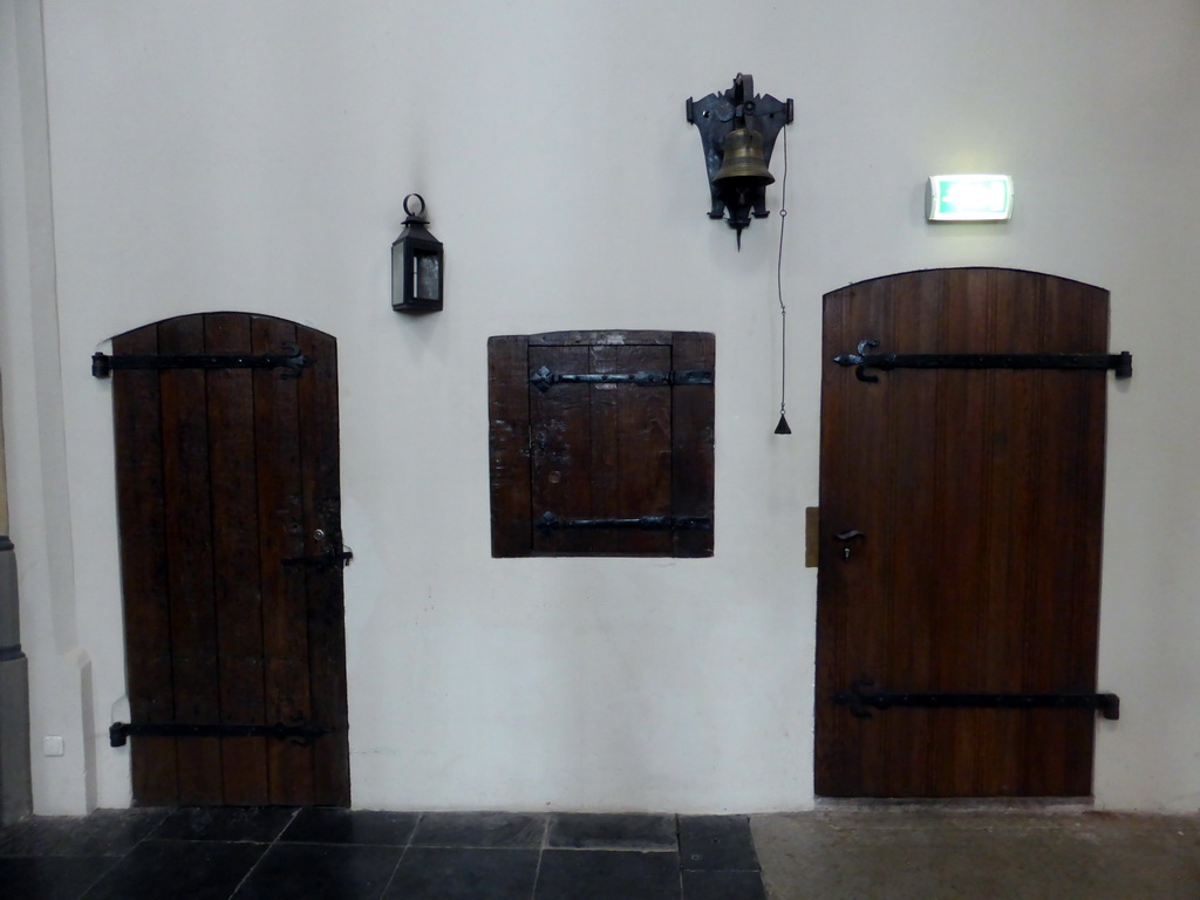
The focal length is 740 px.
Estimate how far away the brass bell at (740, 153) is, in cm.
230.1
